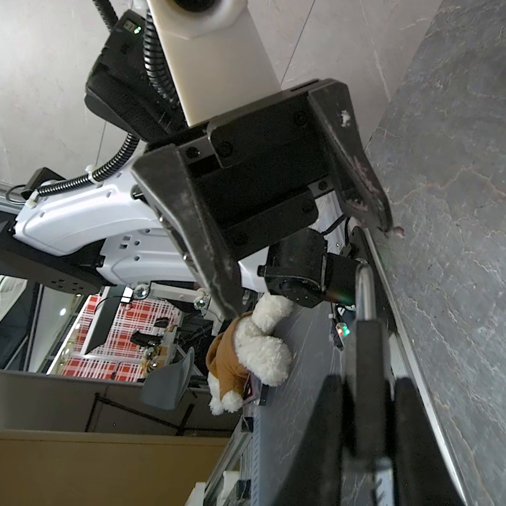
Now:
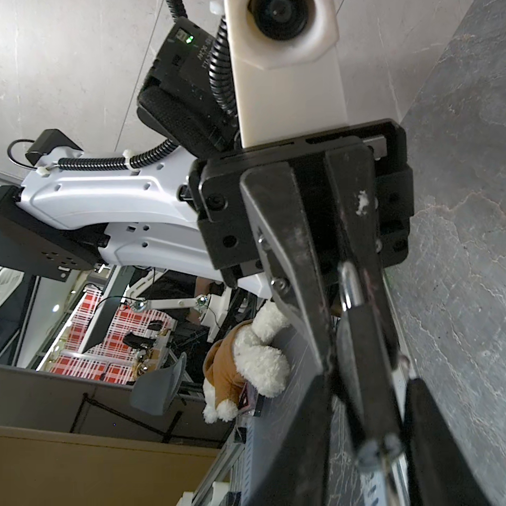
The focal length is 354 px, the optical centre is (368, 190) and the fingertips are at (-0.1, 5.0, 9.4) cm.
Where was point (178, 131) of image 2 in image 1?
[128, 115]
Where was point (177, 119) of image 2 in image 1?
[126, 103]
